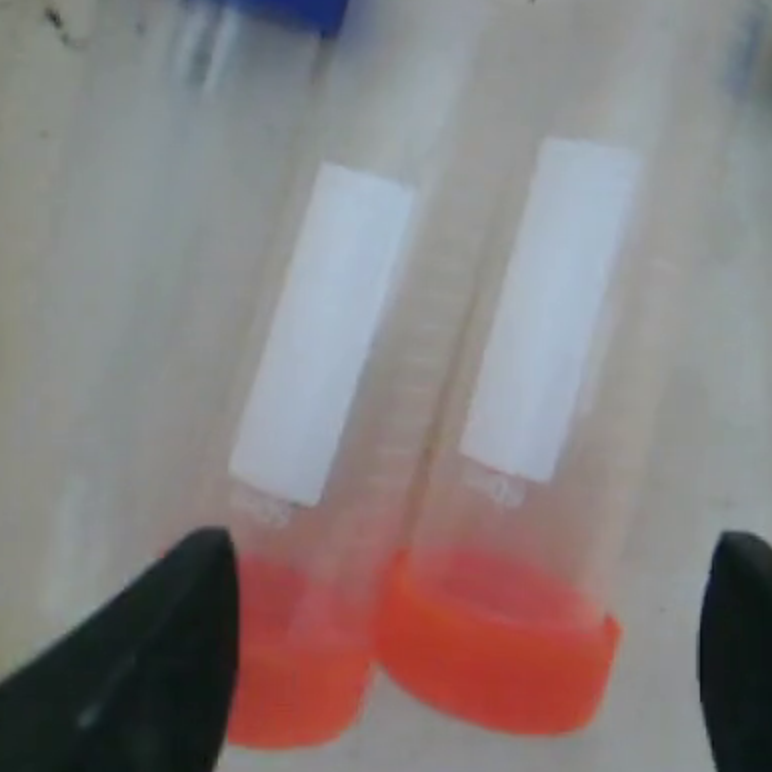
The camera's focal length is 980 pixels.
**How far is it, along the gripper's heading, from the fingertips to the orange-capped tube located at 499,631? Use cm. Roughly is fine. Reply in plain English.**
The forward distance from the fingertips along the gripper's pointing direction to the orange-capped tube located at 499,631 is 1cm.

